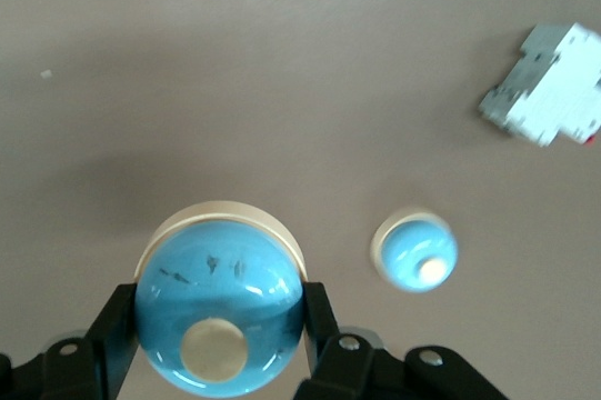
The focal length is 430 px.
The width across the cream button near 214,352 works out to nineteen millimetres.
From the cream button near 214,352 to the table near 223,77 it is two hundred eighteen millimetres.
The image puts the cream button near 214,352 at a depth of one hundred twenty-four millimetres.
